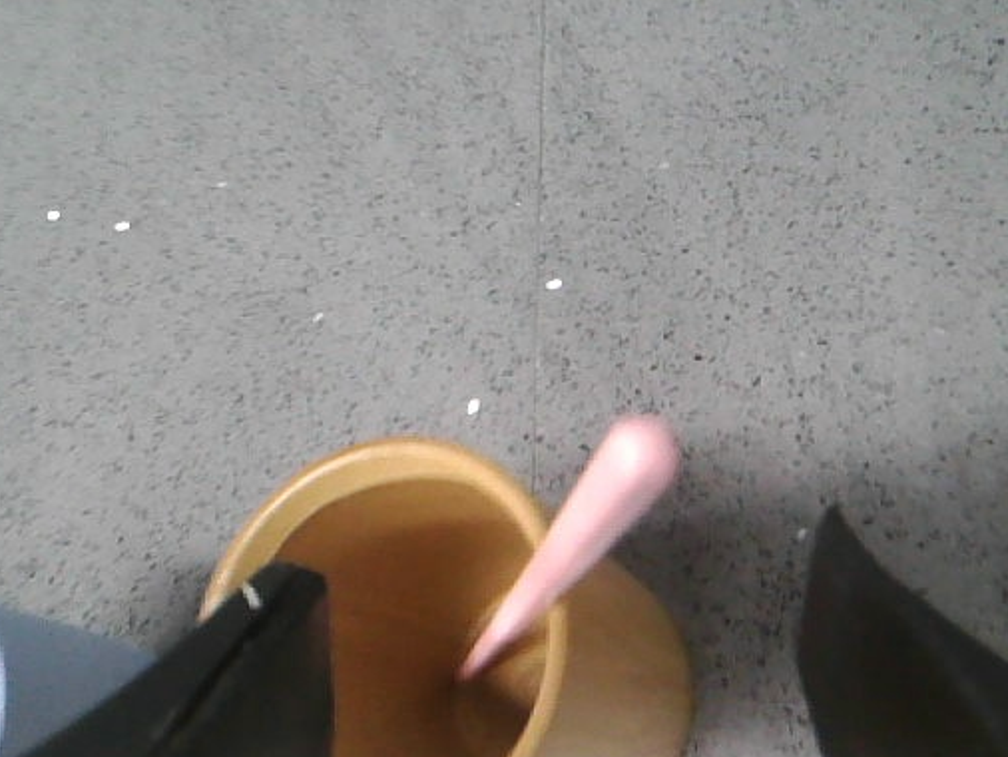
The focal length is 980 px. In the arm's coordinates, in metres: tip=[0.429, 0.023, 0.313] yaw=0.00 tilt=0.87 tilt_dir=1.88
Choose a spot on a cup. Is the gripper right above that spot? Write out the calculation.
Cup: pixel (556, 748)
Going straight down, the gripper lands at: (804, 750)
Offset right in the image ≈ -0.029 m
Offset up in the image ≈ -0.007 m
Image right, in the arm's axes = (cos(yaw), sin(yaw)) = (cos(0.00), sin(0.00)) = (1.000, 0.000)
Image up, in the arm's axes = (-sin(yaw), cos(yaw)) = (0.000, 1.000)
Move = offset right × image right + offset up × image up = -0.029 × (1.000, 0.000) + (-0.007) × (0.000, 1.000) = (-0.029, -0.007) m
Goal = tip + move = (0.429, 0.023) + (-0.029, -0.007) = (0.400, 0.016) m
Length of the move = √((-0.029)² + (-0.007)²) = 0.030 m
Lined up (within 0.02 m)? 0.030 ≥ 0.02, so no
